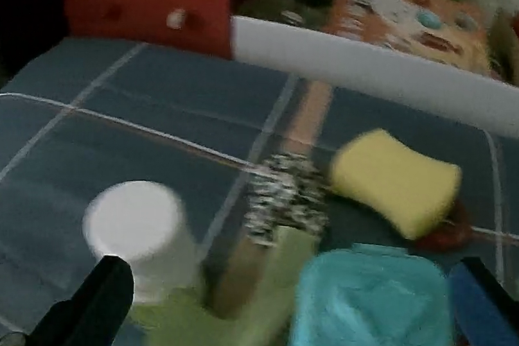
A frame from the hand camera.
Toward the yellow sponge: does the white cup go closer to the camera or farther from the camera? Format: JSON
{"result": "farther"}
If the white cup located at <146, 228> had to go to where the black-and-white scrunchie located at <287, 196> is, what would the move be in the camera's left/right, up/down and forward/back directions? I need it in inches. Use signs: + is right and up and forward. Format: JSON
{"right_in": 2.7, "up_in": 0.2, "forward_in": 4.1}
Which way must the black-and-white scrunchie move to reach the yellow sponge, left or right? Format: JSON
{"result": "right"}
